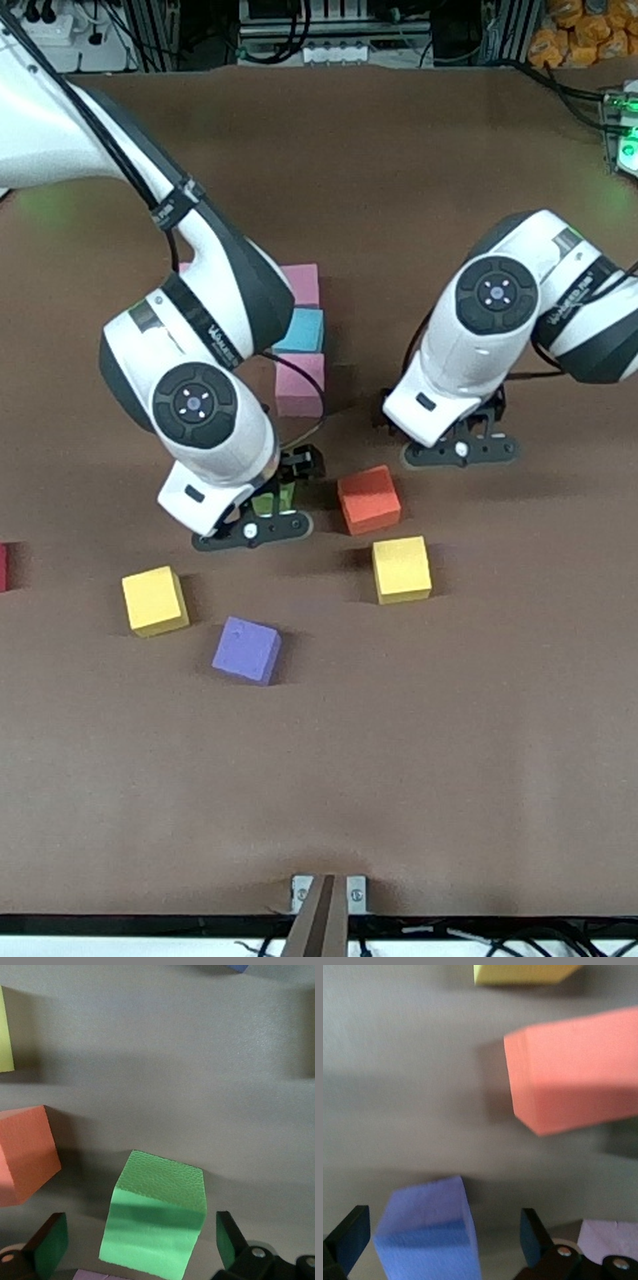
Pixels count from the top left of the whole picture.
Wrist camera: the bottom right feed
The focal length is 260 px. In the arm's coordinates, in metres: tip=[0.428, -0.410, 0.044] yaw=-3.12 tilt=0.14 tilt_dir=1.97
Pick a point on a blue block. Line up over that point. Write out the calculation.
Blue block: at (428, 1230)
Spot straight below the gripper: (445, 1220)
Gap right in the image ≈ -0.011 m
Gap up in the image ≈ -0.004 m
Image right, in the arm's axes = (cos(yaw), sin(yaw)) = (cos(-3.12), sin(-3.12)) = (-1.000, -0.022)
Image up, in the arm's axes = (-sin(yaw), cos(yaw)) = (0.022, -1.000)
Move = gap right * image right + gap up * image up = -0.011 * (-1.000, -0.022) + (-0.004) * (0.022, -1.000) = (0.011, 0.004) m
New position = tip + move = (0.428, -0.410) + (0.011, 0.004) = (0.439, -0.406) m
Length of the move = sqrt(0.011^2 + 0.004^2) = 0.012 m
Lined up to begin with (within 0.02 m)? 0.012 < 0.02, so yes
